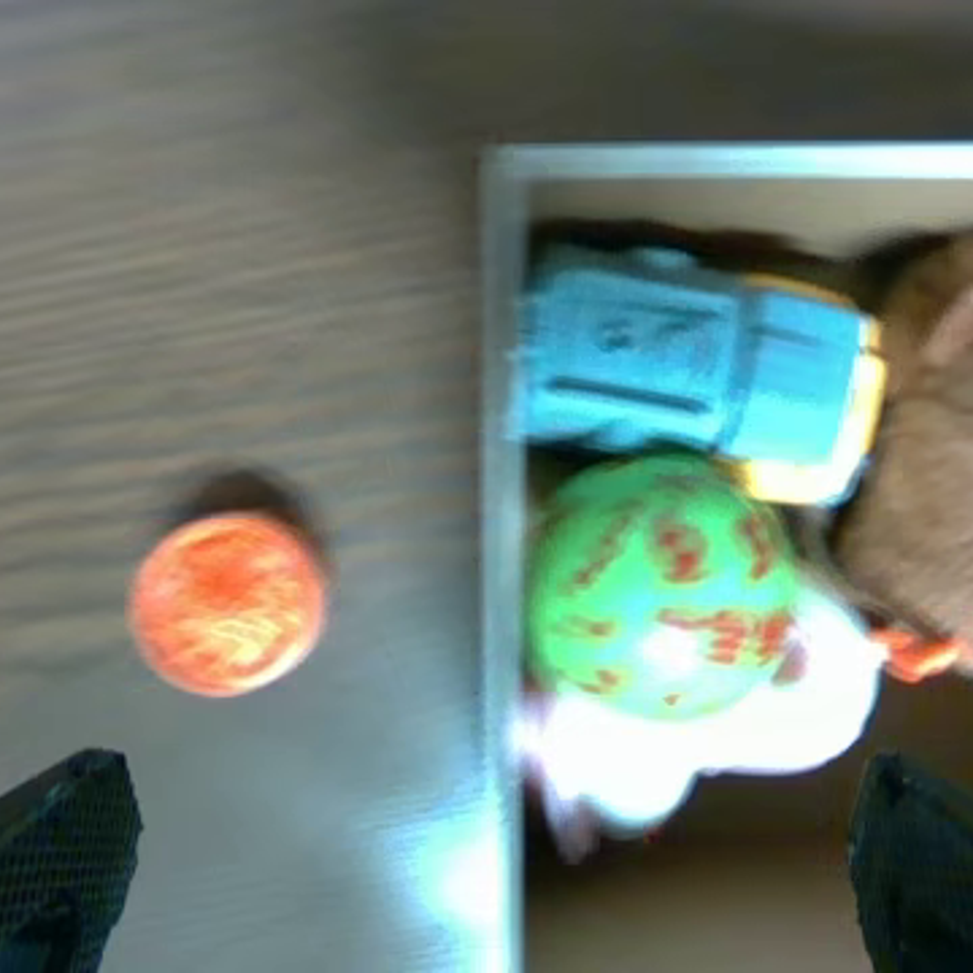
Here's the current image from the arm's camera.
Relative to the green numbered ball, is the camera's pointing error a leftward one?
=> yes
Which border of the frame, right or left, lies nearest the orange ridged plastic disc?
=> left
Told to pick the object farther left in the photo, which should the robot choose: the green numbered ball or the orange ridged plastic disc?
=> the orange ridged plastic disc
